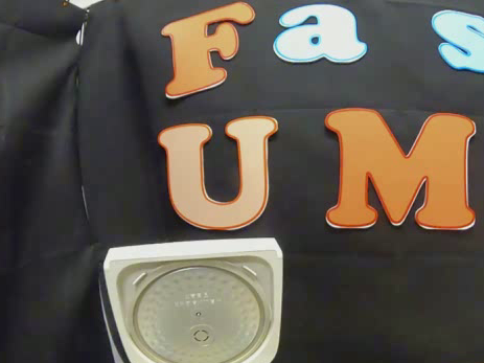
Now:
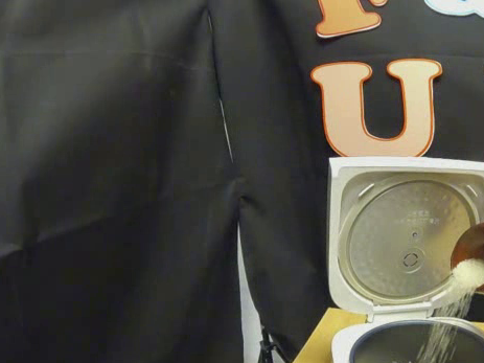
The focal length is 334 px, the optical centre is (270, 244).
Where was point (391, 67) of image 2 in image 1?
[229, 127]
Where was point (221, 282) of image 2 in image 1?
[87, 344]
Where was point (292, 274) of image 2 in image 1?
hidden
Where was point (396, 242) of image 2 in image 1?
[182, 321]
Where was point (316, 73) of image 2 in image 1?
[162, 137]
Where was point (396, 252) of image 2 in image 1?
[185, 329]
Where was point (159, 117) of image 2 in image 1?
[14, 188]
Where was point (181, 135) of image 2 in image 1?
[36, 203]
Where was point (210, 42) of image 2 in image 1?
[74, 104]
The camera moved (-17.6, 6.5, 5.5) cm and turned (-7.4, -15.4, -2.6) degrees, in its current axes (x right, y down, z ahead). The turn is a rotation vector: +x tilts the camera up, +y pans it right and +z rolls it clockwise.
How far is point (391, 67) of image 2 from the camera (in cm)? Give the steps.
In image 1: (229, 127)
Lens distortion: too large to triangulate
Depth ~ 68.1 cm
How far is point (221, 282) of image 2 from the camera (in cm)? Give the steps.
In image 1: (87, 344)
Lens distortion: too large to triangulate
Depth ~ 98.0 cm
